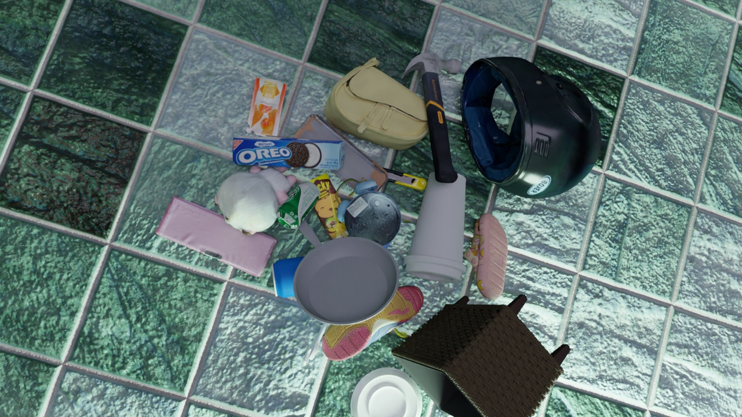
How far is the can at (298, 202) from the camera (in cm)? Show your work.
Edge pixels: (312, 183), (284, 227)
Real size across the view ≈ 10.8 cm
Size in the image = sqrt((312 - 284)^2 + (227 - 183)^2) = 52 px
Focal length ≈ 530 px
Distance = focal length * real size / size in the image = 530 * 10.8 / 52 = 110.1 cm
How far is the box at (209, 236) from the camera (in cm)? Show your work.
Edge pixels: (163, 214), (269, 258)
Real size across the view ≈ 23.8 cm
Size in the image = sqrt((269 - 163)^2 + (258 - 214)^2) = 115 px
Distance = focal length * real size / size in the image = 530 * 23.8 / 115 = 109.7 cm
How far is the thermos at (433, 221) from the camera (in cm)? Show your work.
Edge pixels: (433, 173), (427, 279)
Real size across the view ≈ 22.9 cm
Size in the image = sqrt((433 - 427)^2 + (279 - 173)^2) = 106 px
Distance = focal length * real size / size in the image = 530 * 22.9 / 106 = 114.5 cm
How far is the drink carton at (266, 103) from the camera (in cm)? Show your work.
Edge pixels: (270, 79), (261, 135)
Real size across the view ≈ 12.3 cm
Size in the image = sqrt((270 - 261)^2 + (135 - 79)^2) = 57 px
Distance = focal length * real size / size in the image = 530 * 12.3 / 57 = 114.4 cm
